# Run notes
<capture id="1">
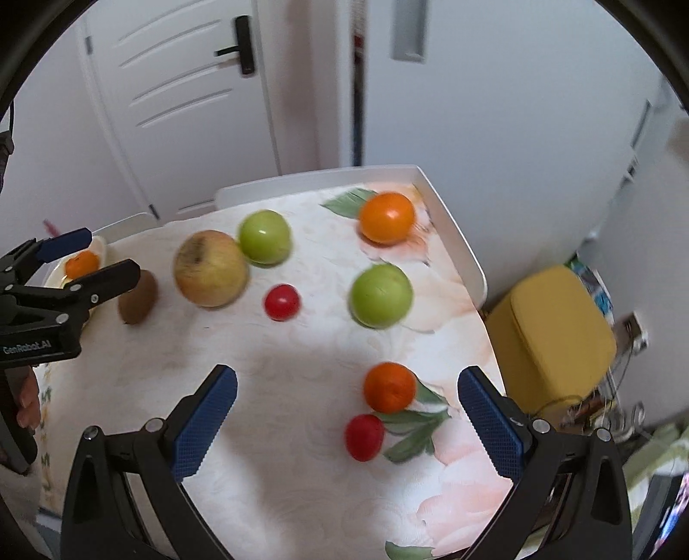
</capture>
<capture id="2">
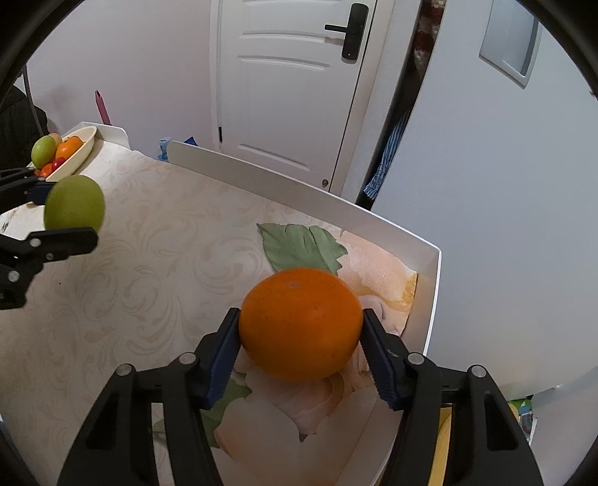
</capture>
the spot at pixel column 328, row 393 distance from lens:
11.0 cm.
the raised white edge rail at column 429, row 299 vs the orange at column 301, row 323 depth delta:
2.8 cm.
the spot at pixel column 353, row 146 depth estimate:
94.4 cm.
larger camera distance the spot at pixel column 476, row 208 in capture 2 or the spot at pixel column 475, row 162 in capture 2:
The spot at pixel column 476, row 208 in capture 2.
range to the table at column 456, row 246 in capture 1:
24.2 cm.
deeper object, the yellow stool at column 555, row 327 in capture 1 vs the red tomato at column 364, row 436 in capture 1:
The yellow stool.
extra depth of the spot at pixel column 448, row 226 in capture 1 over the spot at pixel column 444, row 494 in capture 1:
11.1 cm.
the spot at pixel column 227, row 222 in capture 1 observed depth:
30.1 cm.
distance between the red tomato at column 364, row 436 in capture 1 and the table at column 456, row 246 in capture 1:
19.2 cm.
